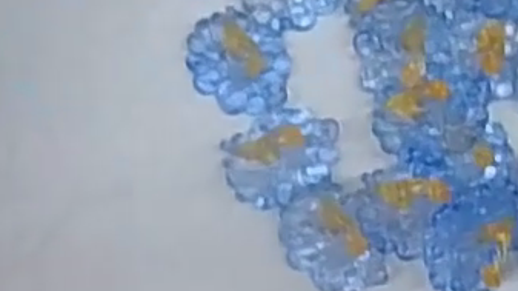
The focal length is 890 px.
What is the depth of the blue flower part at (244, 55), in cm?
29.0
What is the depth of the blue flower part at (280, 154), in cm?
28.4
